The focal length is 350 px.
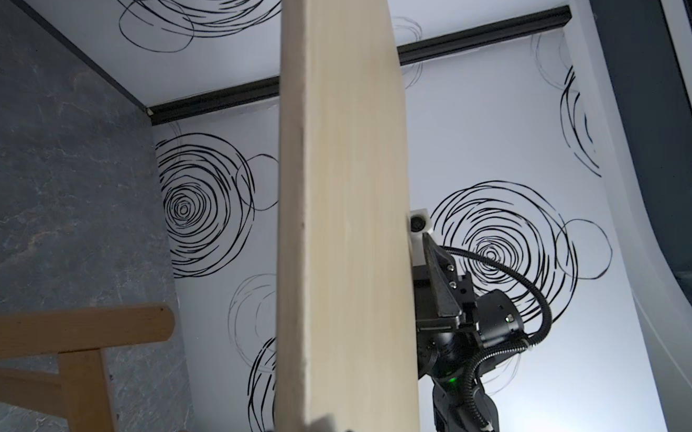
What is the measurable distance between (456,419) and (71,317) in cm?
39.4

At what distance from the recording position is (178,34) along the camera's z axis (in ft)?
2.02

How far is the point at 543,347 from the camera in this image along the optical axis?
0.77m

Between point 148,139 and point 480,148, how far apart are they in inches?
28.23

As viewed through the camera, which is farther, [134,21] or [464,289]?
[134,21]

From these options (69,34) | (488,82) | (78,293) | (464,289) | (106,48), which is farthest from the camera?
(488,82)

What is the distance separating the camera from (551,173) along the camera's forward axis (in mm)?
824

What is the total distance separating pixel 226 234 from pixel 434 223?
466 mm

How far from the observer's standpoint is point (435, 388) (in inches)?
17.29

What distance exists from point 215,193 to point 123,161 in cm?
21.8

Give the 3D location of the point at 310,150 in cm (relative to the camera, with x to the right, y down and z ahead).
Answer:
(-0.9, -1.4, 8.5)

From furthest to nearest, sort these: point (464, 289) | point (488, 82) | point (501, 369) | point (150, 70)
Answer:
point (488, 82)
point (501, 369)
point (150, 70)
point (464, 289)

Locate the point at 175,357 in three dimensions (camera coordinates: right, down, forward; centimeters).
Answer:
(-33.1, 25.7, 63.3)

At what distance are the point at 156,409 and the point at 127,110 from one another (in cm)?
51.6

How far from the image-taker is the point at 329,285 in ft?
0.30

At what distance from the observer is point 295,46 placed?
90 millimetres

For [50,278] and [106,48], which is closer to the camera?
[50,278]

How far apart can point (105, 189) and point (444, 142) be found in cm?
67.9

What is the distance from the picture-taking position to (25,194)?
37.2cm

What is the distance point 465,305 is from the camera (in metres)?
0.37

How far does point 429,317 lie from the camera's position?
1.155 feet

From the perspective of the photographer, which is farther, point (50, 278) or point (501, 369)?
point (501, 369)

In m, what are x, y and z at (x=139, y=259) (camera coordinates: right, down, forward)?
(-0.364, 0.072, 0.581)
